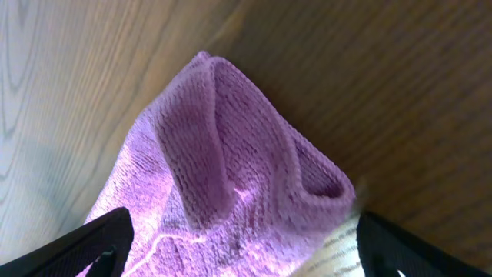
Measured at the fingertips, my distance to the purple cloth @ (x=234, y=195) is 0.5 inches.
